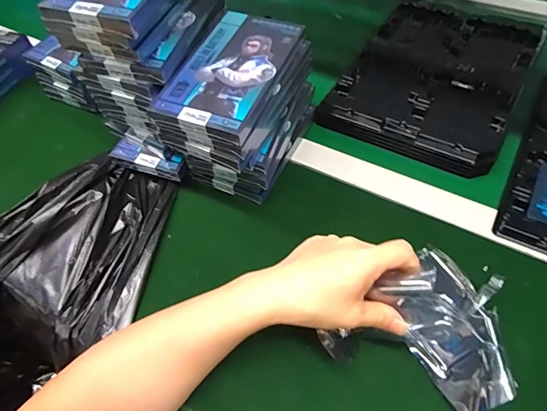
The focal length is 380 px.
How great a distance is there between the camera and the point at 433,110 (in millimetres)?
505

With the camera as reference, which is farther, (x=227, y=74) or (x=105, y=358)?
(x=227, y=74)

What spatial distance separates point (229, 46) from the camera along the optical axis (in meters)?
0.409

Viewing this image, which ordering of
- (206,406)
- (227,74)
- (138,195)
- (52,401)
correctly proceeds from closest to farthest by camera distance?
(52,401) < (206,406) < (227,74) < (138,195)

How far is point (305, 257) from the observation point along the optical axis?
0.313 m

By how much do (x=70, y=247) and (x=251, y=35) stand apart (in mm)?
305

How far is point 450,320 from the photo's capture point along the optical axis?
1.069 ft

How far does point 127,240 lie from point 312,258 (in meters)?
0.226

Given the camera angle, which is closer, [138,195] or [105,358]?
[105,358]

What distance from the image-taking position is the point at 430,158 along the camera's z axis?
1.585ft

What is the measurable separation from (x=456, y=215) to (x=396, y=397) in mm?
218

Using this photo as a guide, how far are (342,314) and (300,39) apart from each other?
289 millimetres

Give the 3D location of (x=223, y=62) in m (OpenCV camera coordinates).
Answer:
(-0.051, -0.141, 0.392)

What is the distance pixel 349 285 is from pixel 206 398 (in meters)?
0.164

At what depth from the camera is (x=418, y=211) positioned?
445mm

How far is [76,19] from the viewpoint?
13.55 inches

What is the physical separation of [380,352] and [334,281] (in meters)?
0.107

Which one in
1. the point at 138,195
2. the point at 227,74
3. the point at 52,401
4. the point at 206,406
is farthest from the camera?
the point at 138,195

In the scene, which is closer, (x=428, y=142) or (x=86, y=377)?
(x=86, y=377)

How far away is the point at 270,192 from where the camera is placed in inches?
18.31

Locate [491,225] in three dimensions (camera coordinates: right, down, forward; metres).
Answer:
(0.237, 0.023, 0.429)

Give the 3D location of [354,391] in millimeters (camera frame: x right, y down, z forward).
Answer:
(71, 163, 329)

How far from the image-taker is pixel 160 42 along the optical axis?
39.2 centimetres
